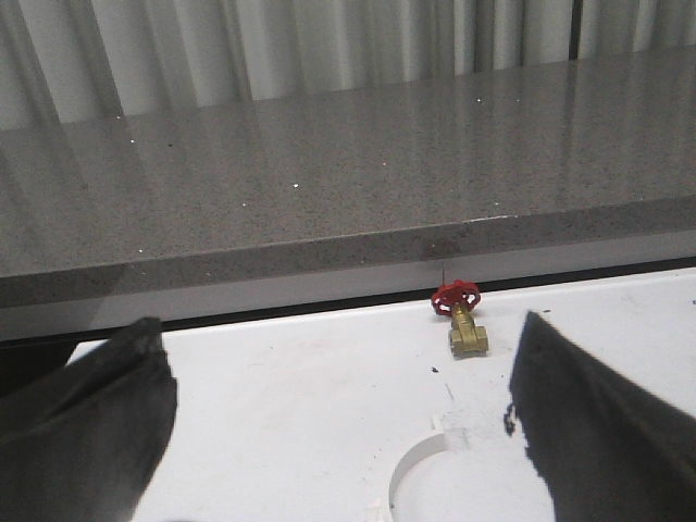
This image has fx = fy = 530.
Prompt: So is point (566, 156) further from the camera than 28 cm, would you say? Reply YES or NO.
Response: YES

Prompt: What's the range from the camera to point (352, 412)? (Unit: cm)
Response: around 47.4 cm

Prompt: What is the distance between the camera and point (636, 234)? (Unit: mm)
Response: around 576 mm

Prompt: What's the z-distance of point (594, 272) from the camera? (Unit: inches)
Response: around 23.9 in

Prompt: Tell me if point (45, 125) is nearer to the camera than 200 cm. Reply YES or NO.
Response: YES

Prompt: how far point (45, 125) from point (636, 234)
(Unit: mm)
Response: around 1159 mm

